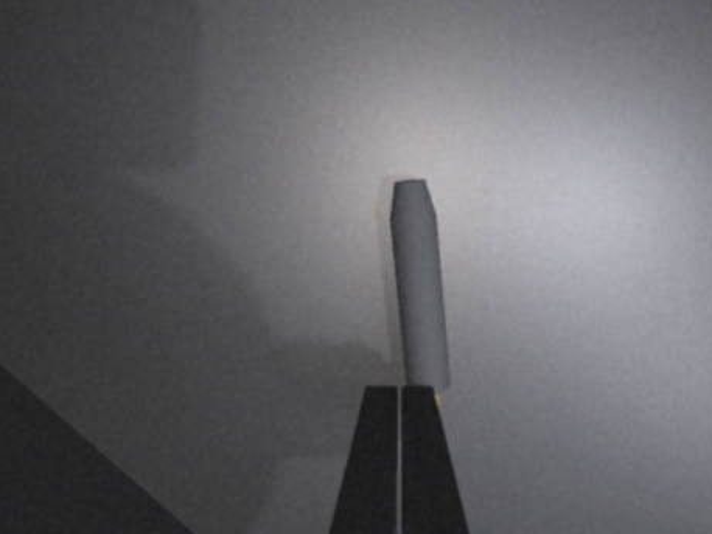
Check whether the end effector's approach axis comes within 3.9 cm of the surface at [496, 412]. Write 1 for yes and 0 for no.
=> 1
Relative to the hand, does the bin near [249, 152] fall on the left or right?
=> left
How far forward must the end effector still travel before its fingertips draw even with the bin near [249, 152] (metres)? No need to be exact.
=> 0.01 m
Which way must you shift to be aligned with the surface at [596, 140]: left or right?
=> right
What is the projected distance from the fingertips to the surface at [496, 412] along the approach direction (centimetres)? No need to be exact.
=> 1 cm
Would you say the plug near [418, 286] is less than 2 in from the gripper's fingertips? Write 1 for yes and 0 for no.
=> 1
